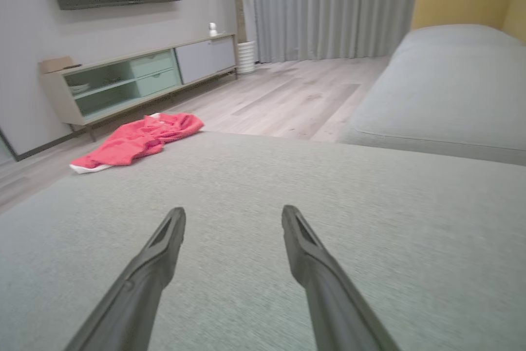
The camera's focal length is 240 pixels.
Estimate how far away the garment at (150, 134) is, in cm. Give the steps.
Real span ≈ 28.0 cm
Edges: (71, 168), (194, 116)
Apparent span = sqrt((194 - 71)^2 + (168 - 116)^2) = 134 px
Depth = focal length * real span / apparent span = 240 * 28.0 / 134 = 50.1 cm
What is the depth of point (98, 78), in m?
1.903
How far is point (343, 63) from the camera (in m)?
2.812
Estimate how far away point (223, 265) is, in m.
0.213
